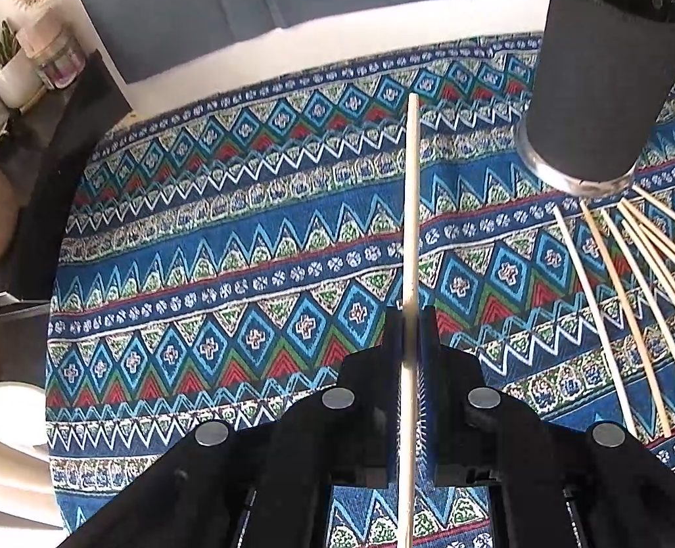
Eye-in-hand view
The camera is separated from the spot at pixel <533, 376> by 23.2 centimetres.
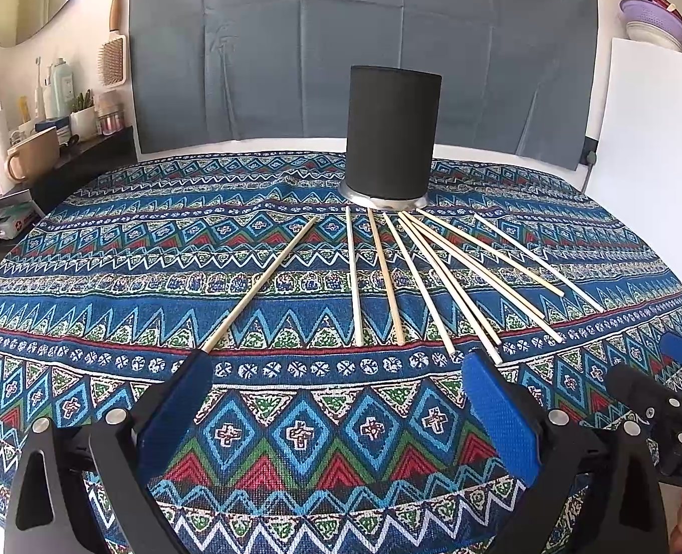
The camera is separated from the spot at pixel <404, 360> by 18.5 centimetres.
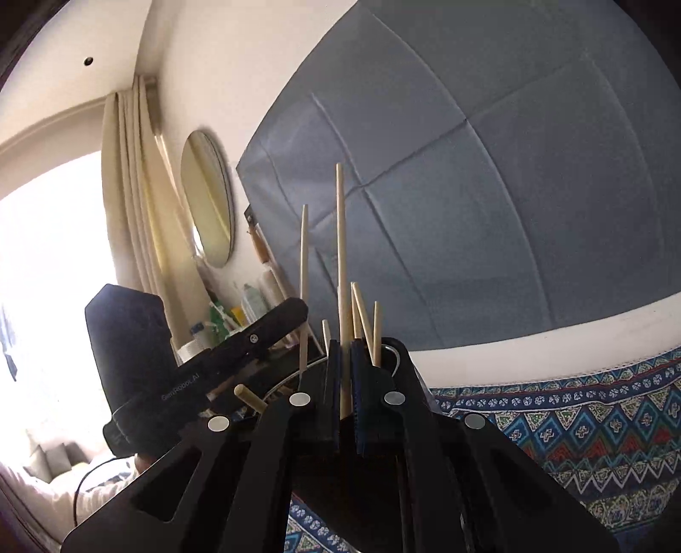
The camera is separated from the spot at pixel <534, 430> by 16.8 centimetres.
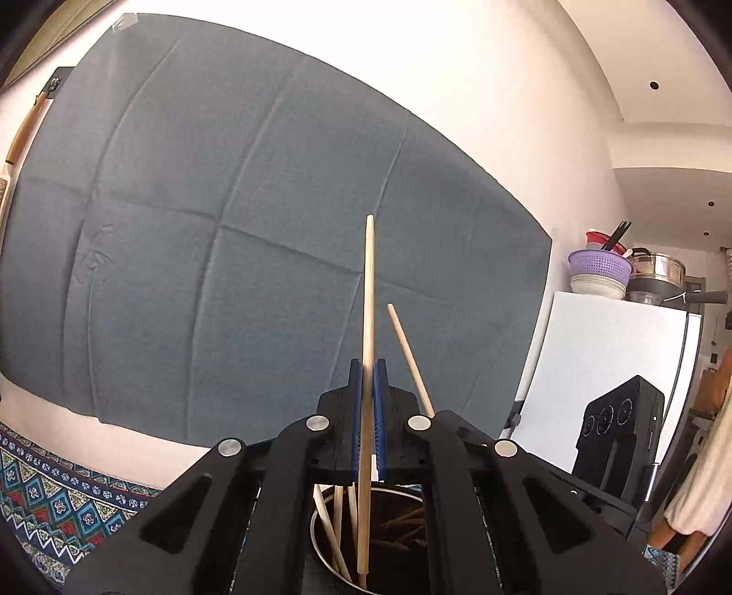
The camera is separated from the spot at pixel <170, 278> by 27.9 centimetres.
